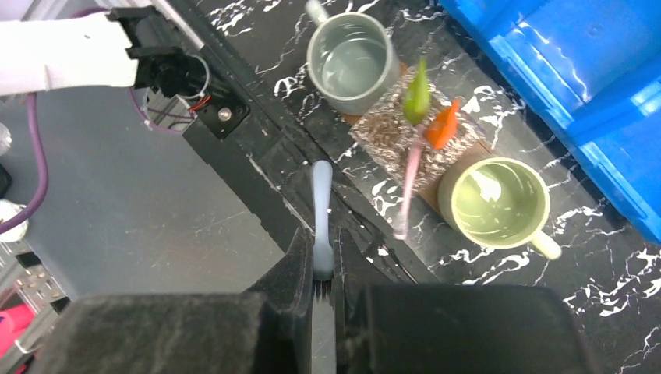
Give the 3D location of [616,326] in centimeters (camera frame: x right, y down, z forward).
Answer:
(35.8, 17.0, 41.9)

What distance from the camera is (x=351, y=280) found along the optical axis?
85 mm

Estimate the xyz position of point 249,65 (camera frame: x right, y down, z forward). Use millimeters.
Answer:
(-122, -185, 500)

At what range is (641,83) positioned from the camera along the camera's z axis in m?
0.320

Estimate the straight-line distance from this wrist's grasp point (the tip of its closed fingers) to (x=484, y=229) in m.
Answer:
0.308

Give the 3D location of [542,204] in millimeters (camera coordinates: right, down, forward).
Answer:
(205, 14, 326)

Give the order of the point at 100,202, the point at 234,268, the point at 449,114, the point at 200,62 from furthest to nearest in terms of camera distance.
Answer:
the point at 100,202
the point at 234,268
the point at 200,62
the point at 449,114

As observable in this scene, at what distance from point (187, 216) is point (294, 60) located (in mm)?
296

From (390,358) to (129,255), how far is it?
65.2 centimetres

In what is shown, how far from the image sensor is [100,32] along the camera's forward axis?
1.145 feet

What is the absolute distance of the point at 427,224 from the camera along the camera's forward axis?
1.508ft

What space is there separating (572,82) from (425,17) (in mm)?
197

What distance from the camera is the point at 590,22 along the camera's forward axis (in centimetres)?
39.8

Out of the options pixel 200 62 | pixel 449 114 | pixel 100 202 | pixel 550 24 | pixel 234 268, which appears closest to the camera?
pixel 449 114

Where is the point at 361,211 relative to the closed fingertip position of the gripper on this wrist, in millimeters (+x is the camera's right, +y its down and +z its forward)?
(51, 12, 334)

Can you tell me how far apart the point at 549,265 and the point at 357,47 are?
36.9cm

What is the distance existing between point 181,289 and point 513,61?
1.882 ft

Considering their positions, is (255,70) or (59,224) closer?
(255,70)

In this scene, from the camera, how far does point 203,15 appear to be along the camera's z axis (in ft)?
1.672

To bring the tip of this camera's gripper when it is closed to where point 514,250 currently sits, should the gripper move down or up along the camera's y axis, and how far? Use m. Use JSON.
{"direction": "down", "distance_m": 0.061}

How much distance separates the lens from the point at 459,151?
0.341 m

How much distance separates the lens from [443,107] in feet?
1.122

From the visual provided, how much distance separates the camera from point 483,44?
15.43 inches

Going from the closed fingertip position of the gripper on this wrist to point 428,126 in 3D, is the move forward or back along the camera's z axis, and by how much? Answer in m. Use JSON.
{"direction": "forward", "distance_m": 0.192}

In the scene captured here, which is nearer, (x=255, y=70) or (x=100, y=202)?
(x=255, y=70)

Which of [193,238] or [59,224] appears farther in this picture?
[59,224]

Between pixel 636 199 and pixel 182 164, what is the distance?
59.1 cm
